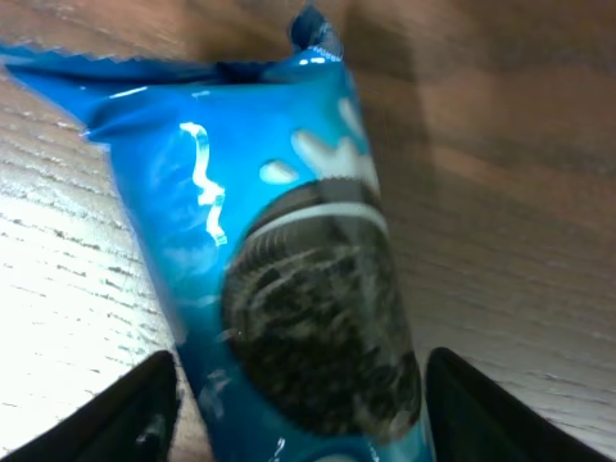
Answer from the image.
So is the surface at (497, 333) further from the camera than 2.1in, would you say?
yes

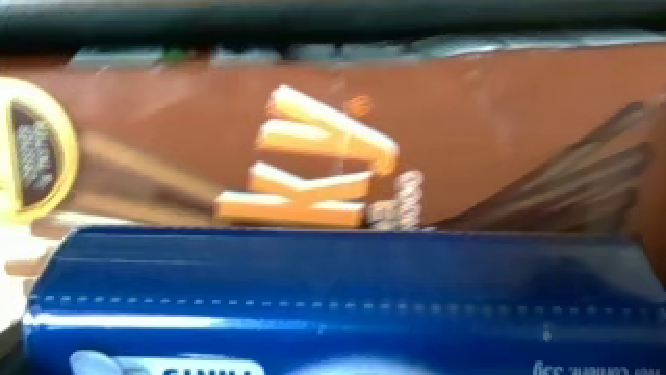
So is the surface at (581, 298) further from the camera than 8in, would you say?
no

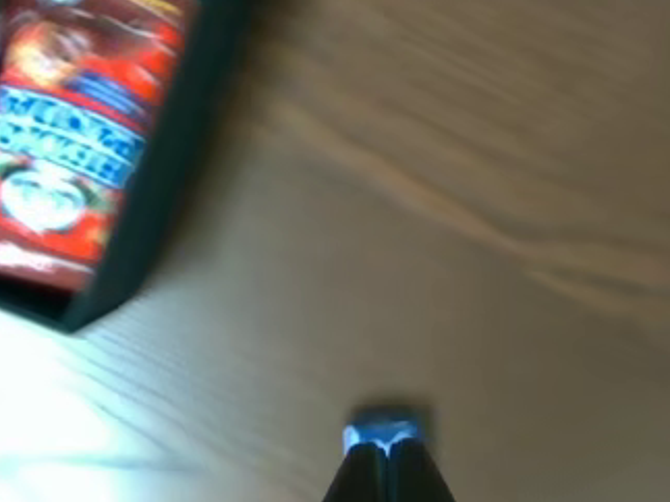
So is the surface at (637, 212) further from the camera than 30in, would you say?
no

